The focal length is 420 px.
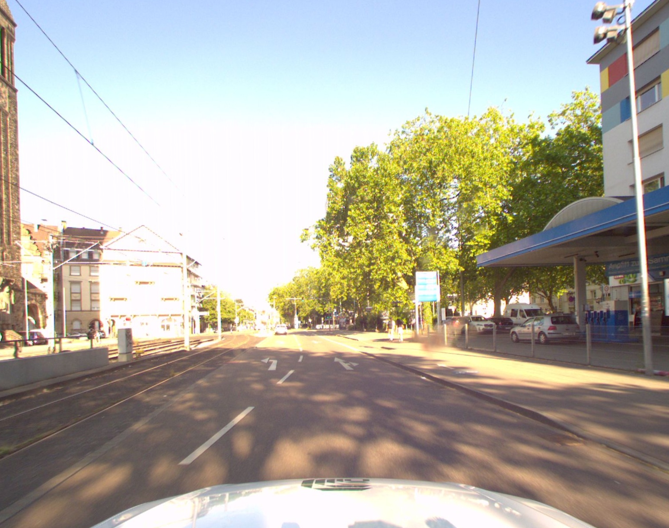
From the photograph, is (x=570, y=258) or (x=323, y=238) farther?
(x=323, y=238)

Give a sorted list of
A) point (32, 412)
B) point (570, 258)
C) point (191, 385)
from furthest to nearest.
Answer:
point (570, 258), point (191, 385), point (32, 412)

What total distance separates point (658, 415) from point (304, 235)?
3774 cm

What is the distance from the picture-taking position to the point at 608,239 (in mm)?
18738

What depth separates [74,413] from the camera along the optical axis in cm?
667

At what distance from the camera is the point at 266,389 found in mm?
8902

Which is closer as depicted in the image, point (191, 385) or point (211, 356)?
point (191, 385)

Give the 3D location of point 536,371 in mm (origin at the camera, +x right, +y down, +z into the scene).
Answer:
(4926, 2602, 10036)

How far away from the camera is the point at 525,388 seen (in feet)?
26.3

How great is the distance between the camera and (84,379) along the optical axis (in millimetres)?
11196

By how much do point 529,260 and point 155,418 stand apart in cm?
2224

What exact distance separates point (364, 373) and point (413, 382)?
1990 millimetres

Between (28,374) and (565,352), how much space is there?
1601 centimetres

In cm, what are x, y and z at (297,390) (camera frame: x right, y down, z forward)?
(-80, 269, 871)

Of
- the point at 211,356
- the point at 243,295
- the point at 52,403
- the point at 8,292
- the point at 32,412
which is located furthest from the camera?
the point at 243,295

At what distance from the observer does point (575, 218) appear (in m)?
16.3

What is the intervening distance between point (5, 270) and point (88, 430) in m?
58.7

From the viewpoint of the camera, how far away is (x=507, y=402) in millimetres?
7226

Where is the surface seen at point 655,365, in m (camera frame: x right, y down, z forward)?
(7.82, 2.45, 10.07)

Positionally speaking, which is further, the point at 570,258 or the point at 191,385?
the point at 570,258

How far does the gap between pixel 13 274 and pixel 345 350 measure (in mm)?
52001

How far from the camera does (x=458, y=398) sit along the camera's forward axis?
792 centimetres

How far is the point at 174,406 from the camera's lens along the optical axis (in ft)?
23.0
